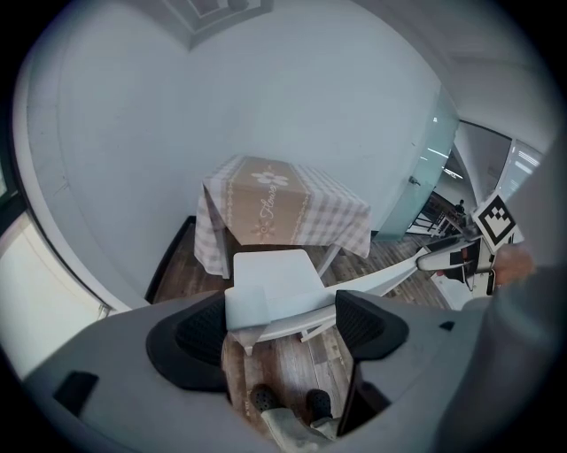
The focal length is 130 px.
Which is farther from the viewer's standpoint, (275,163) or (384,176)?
(384,176)

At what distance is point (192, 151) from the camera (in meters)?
0.869

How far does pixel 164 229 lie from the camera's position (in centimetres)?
80.0

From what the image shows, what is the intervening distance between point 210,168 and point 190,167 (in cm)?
17.7

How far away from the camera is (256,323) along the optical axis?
0.065 m

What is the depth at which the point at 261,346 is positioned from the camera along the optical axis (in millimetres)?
616

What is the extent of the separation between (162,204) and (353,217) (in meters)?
1.235

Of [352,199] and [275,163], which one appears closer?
[352,199]

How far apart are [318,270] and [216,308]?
103.9cm

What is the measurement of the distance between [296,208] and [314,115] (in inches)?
34.41

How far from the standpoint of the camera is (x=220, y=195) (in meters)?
0.486

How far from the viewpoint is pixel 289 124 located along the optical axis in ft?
2.918

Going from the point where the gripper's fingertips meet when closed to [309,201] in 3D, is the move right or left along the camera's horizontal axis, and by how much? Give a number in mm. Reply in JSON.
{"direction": "right", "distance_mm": 96}

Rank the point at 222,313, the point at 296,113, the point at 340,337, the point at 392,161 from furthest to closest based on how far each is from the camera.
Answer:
1. the point at 392,161
2. the point at 296,113
3. the point at 340,337
4. the point at 222,313

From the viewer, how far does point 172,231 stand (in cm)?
91.9

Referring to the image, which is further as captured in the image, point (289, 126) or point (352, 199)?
point (289, 126)

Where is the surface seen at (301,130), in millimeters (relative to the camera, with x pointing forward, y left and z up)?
(930, -130, 770)

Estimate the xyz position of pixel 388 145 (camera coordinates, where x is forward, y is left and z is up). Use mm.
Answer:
(1077, -1088, 859)

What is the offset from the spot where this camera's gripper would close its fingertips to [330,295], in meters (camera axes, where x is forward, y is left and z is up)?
(-0.019, -0.025, 0.001)

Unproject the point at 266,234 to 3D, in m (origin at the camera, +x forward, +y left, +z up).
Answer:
(0.628, 0.091, -0.039)

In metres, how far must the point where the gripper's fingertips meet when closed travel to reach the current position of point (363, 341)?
0.068

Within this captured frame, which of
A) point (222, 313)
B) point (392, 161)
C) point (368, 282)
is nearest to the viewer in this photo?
point (222, 313)

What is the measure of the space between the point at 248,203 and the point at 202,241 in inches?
11.43

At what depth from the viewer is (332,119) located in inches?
35.31

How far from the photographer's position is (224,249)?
723 mm

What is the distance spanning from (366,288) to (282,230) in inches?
21.10

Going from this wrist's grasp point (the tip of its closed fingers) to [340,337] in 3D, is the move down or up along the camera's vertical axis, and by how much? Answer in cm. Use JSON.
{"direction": "down", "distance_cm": 70.8}
